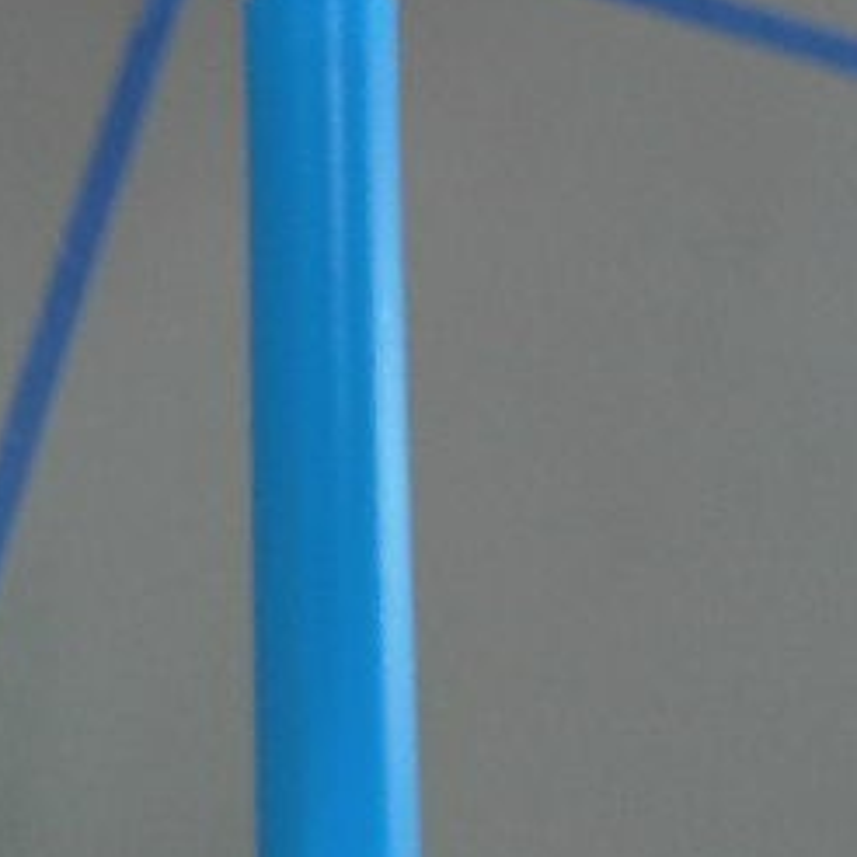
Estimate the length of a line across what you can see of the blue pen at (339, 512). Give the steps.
Actual size ≈ 1.4 cm
Opposite edges: (252, 516), (409, 510)
Size in the image = √((409 − 252)² + (516 − 510)²) = 157 px
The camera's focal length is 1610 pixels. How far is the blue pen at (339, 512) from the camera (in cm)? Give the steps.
Depth = focal length × actual size / size in the image = 1610 × 1.4 / 157 = 14.4 cm
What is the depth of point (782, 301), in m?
0.435
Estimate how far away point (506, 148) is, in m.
0.423
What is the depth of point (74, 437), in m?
0.412
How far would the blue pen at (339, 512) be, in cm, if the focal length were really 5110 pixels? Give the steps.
Depth = focal length × actual size / size in the image = 5110 × 1.4 / 157 = 45.6 cm
